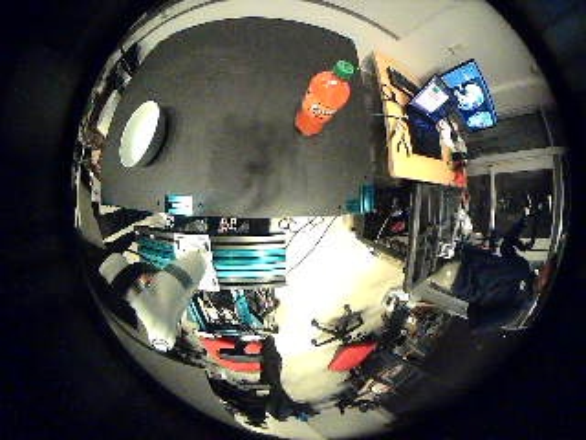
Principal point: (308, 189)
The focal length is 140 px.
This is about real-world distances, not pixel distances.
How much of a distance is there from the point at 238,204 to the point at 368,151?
0.407m

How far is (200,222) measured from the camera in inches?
20.95

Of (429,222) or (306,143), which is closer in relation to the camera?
(306,143)

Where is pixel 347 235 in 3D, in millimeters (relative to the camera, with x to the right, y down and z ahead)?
(251, 443, 1232)

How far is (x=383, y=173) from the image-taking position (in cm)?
119.4

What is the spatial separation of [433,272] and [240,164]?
0.955 metres

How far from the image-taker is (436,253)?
0.524m

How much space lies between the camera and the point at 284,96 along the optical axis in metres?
0.357

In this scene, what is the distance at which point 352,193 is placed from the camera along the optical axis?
40.2 centimetres

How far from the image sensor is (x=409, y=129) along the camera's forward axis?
0.553 metres

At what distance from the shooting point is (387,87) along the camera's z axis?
0.525m

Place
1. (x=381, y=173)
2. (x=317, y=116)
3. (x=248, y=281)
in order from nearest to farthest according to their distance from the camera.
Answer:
(x=317, y=116) < (x=248, y=281) < (x=381, y=173)

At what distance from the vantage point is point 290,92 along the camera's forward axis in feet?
1.192

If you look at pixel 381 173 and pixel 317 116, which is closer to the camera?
pixel 317 116

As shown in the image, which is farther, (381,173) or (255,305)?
(381,173)

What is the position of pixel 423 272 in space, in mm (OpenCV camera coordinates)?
(463, 377, 461)

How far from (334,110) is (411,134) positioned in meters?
0.518

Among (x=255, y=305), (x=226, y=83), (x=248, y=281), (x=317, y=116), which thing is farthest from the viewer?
(x=255, y=305)

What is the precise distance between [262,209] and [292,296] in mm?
1151

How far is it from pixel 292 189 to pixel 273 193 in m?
0.046

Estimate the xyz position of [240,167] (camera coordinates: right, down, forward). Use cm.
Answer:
(-18.9, -4.7, 30.5)

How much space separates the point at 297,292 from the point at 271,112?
1330 millimetres

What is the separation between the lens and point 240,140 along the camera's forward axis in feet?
1.017
